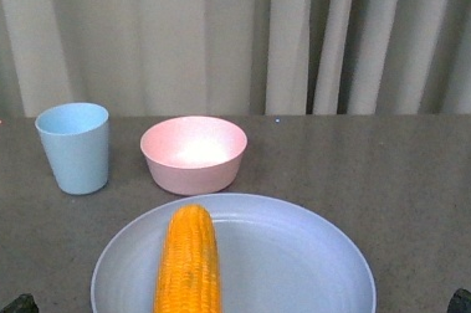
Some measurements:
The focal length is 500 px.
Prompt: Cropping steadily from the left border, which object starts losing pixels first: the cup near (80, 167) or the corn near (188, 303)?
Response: the cup

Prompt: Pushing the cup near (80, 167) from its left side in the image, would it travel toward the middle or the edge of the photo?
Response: the middle

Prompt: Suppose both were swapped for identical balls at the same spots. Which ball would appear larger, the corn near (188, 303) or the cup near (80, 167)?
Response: the corn

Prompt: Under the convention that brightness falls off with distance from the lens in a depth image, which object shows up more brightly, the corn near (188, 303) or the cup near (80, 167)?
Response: the corn

